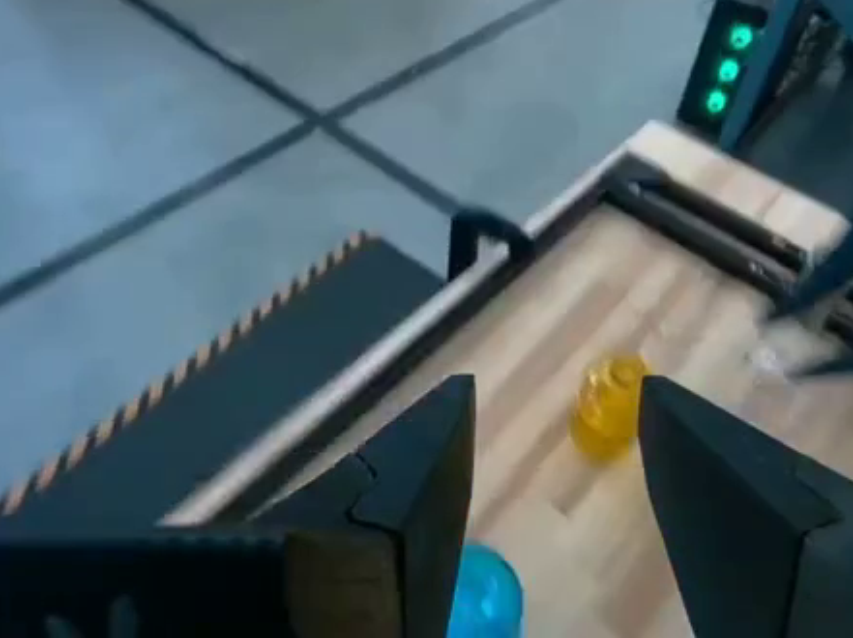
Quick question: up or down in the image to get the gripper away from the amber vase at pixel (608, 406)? up
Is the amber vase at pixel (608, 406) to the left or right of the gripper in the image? right
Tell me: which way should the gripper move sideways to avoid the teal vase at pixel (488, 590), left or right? right
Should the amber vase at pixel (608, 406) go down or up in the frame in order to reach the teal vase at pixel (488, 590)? down
